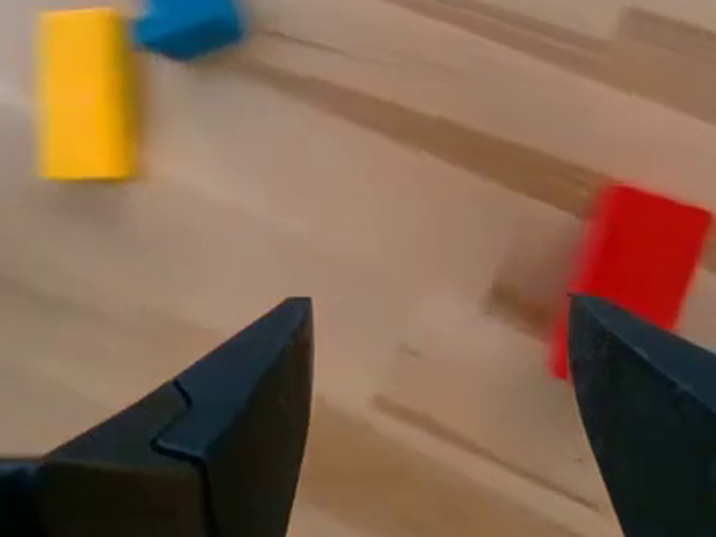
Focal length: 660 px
### To narrow the gap between the yellow block at 87,118 and the red block at 636,269 by nudging only the red block at 636,269, which side of the red block at 636,269 do you touch, left or right, in the camera's view?
right

### In the picture, if the yellow block at 87,118 slid a little to the left, would the sideways gap between the yellow block at 87,118 and the red block at 636,269 widen?
yes

